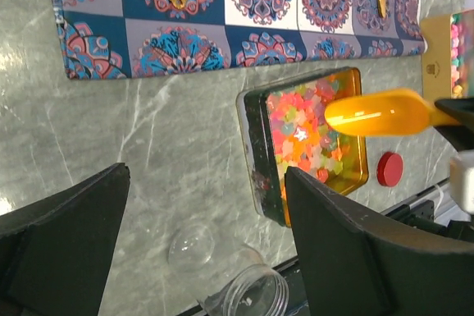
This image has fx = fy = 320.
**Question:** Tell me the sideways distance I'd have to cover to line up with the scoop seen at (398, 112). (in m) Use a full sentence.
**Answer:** The arm's lateral step to align the jaws with the scoop seen at (398, 112) is 0.210 m to the right.

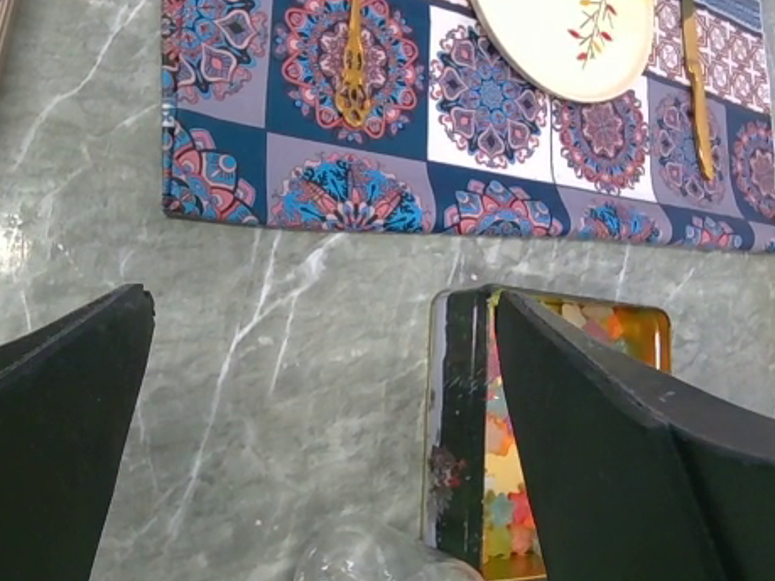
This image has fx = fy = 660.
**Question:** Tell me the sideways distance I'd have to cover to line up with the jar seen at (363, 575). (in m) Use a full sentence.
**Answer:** The arm's lateral step to align the jaws with the jar seen at (363, 575) is 0.015 m to the right.

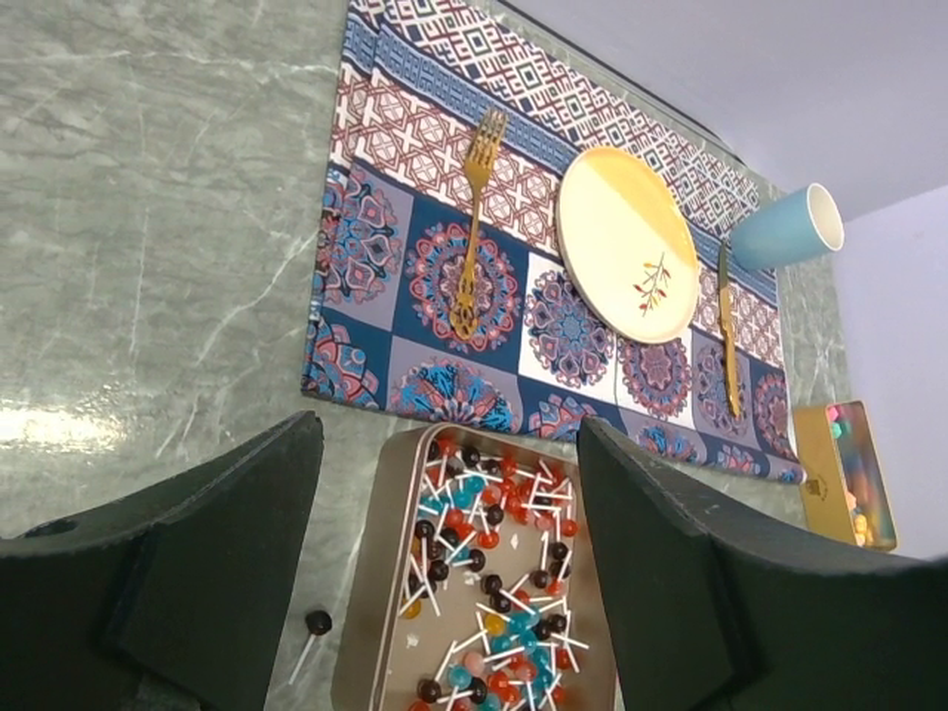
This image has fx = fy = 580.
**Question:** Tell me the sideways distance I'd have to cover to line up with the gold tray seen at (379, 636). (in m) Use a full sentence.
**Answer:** The arm's lateral step to align the jaws with the gold tray seen at (379, 636) is 0.045 m to the left.

